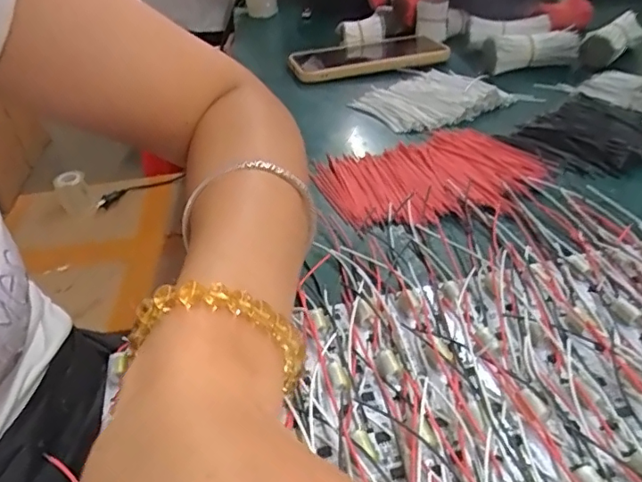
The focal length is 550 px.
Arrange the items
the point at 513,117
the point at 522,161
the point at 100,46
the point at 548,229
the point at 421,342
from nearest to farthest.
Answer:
the point at 421,342
the point at 100,46
the point at 548,229
the point at 522,161
the point at 513,117

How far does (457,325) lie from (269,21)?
73.2 centimetres

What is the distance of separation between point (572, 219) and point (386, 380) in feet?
0.514

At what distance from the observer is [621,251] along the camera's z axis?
0.273 metres

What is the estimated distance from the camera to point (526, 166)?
14.43 inches

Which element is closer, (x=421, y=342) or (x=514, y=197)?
(x=421, y=342)

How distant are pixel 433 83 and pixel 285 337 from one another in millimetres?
398

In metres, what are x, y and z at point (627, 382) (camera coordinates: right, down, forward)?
(0.119, 0.055, 0.212)

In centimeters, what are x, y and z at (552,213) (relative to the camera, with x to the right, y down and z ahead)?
(13.4, -1.6, 31.6)

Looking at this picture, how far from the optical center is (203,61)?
0.293 metres

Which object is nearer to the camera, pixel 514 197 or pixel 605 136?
pixel 514 197

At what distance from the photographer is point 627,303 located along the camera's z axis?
244 mm

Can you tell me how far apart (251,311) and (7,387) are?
0.138m

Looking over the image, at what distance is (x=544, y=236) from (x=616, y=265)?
1.69 inches

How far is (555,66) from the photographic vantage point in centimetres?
53.2

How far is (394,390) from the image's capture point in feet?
0.728

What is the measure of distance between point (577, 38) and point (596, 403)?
476mm

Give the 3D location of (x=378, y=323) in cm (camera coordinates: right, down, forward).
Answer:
(2.6, 3.8, 25.0)

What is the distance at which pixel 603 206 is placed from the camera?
31.8cm

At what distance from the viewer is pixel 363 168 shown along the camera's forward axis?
39.0 cm

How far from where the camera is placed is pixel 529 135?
1.359 feet

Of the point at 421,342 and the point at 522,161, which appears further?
the point at 522,161

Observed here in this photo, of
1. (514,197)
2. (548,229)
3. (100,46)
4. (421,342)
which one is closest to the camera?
(421,342)
